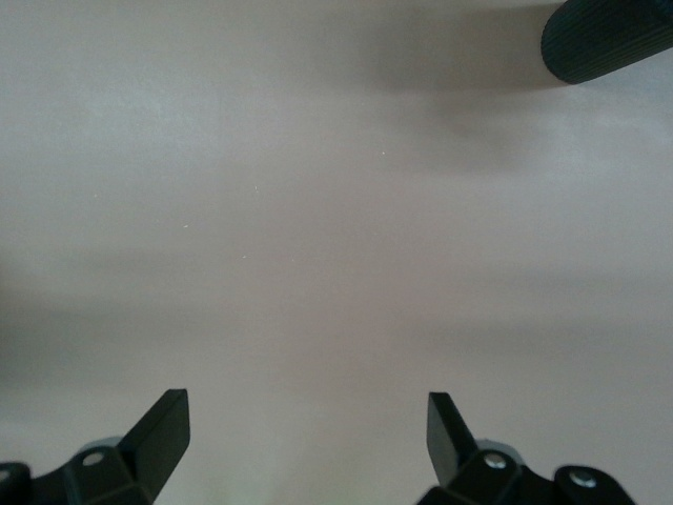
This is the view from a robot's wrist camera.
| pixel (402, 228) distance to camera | 21 in |
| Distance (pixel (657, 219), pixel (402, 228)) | 13 in |
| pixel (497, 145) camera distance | 20 in |
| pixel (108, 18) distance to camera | 20 in |
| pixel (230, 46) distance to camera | 20 in |
